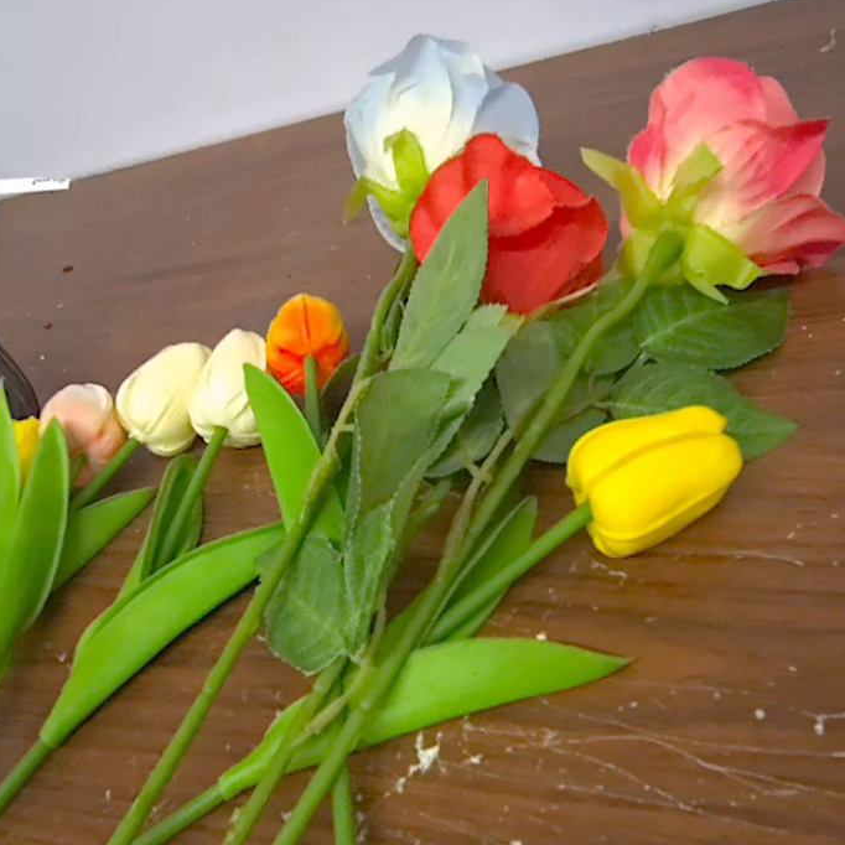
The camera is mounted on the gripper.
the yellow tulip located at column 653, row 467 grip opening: 4.1 cm.
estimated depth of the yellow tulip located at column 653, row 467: 22.2 cm.
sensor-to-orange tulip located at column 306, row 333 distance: 32.4 cm.
